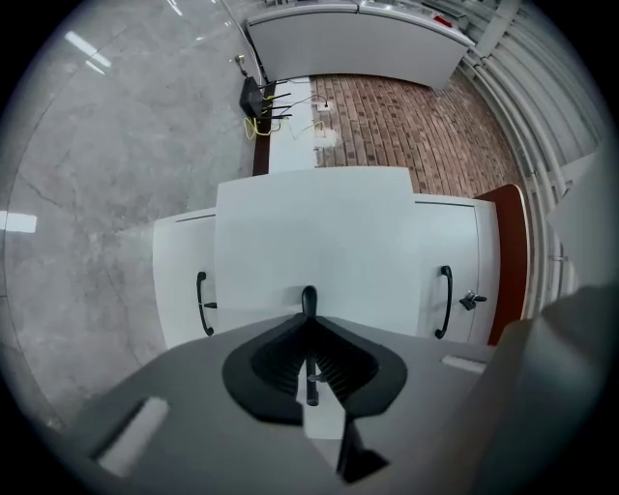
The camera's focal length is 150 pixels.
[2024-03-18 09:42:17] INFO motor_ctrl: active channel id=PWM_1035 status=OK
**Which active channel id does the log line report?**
The active channel id is PWM_1035.

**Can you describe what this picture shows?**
A wide-angle view from a gripper looks over a white cabinet with dark handles, with a grey floor, a brick-patterned surface and a black device with several antennas beyond it.

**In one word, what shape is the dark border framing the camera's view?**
Round

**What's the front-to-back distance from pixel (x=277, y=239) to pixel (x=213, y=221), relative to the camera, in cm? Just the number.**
9.3

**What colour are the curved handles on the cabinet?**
Black

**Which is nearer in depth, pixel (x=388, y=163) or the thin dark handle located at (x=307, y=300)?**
thin dark handle located at (x=307, y=300)

